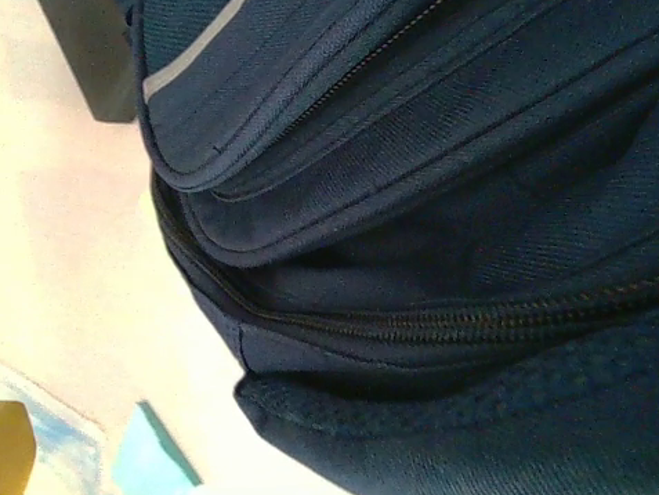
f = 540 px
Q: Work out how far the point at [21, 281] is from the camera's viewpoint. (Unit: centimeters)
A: 50.6cm.
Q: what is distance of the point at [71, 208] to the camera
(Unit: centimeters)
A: 43.5cm.
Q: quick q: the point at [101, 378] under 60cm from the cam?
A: Yes.
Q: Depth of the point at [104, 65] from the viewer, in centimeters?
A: 35.4cm.
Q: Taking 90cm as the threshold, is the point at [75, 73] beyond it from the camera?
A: No.
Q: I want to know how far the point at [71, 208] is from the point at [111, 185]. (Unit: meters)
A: 0.066m.
